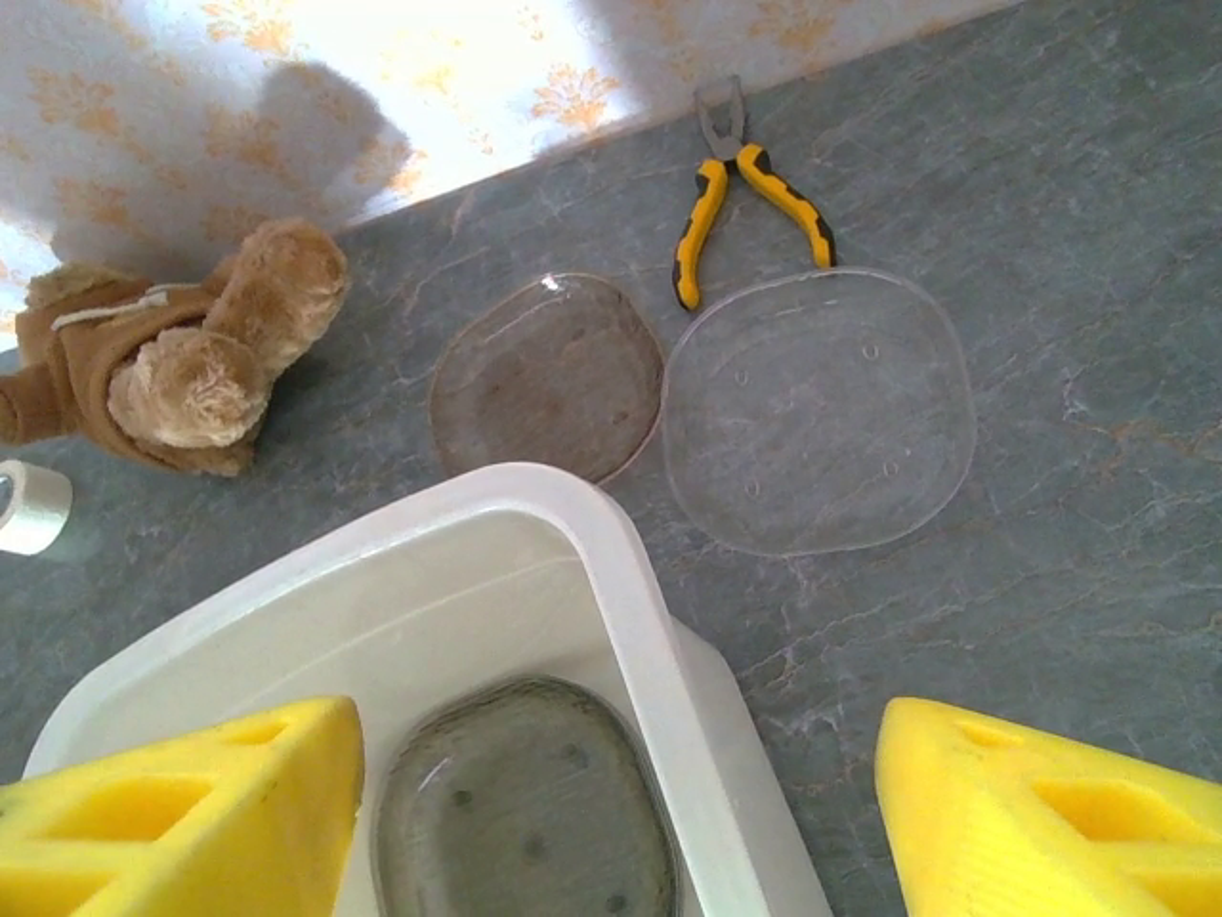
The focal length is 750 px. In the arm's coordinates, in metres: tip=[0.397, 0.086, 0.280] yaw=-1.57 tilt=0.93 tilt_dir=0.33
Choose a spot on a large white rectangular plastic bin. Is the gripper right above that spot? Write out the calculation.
Large white rectangular plastic bin: at (478, 574)
Spot straight below the gripper: (867, 763)
Error right in the picture ≈ -0.107 m
Error up in the picture ≈ 0.060 m
Picture right, in the arm's axes = (cos(yaw), sin(yaw)) = (cos(-1.57), sin(-1.57)) = (0.001, -1.000)
Picture up, in the arm's axes = (-sin(yaw), cos(yaw)) = (1.000, 0.001)
Move = error right × picture right + error up × picture up = -0.107 × (0.001, -1.000) + 0.060 × (1.000, 0.001) = (0.060, 0.107) m
Goal = tip + move = (0.397, 0.086) + (0.060, 0.107) = (0.457, 0.193) m
Length of the move = √(0.060² + 0.107²) = 0.123 m
Lined up (within 0.02 m)? 0.123 ≥ 0.02, so no
